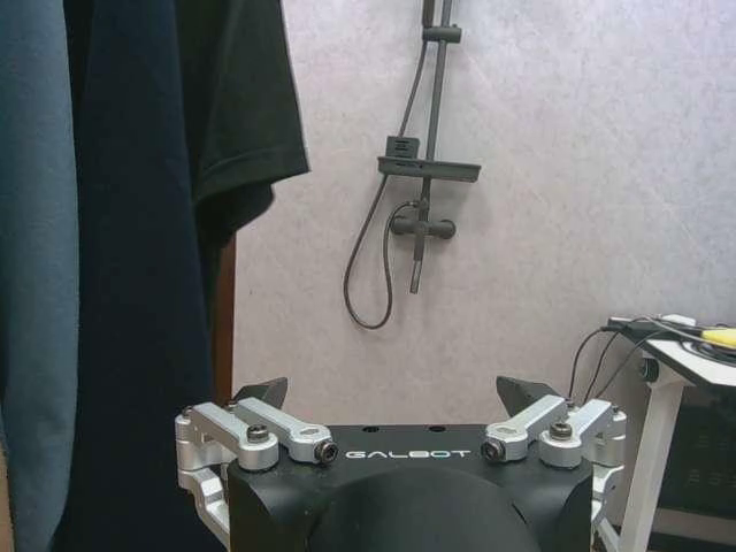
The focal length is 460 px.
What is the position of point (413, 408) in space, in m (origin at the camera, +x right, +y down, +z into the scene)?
(0.138, 0.405, 1.443)

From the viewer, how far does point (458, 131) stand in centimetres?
129.0

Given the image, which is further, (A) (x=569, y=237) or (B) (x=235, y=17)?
(A) (x=569, y=237)

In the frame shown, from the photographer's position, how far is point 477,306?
1364 mm

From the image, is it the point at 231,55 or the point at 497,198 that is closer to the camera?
the point at 231,55

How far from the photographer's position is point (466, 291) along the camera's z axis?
1.36 metres

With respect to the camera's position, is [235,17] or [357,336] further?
[357,336]

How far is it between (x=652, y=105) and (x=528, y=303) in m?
0.63

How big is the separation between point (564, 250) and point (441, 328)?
1.390 ft

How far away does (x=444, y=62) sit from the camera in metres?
1.22

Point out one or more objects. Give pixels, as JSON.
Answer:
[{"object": "garment", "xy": [139, 299]}, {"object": "teal-blue jacket", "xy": [29, 254]}]

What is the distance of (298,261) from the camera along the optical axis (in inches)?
55.60

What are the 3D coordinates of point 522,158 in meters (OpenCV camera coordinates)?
(0.432, -0.351, 1.279)

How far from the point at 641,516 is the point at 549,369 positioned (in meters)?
0.43

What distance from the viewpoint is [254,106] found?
0.34 metres

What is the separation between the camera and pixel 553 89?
48.78 inches

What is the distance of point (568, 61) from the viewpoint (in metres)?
1.22

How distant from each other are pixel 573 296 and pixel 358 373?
0.69 meters
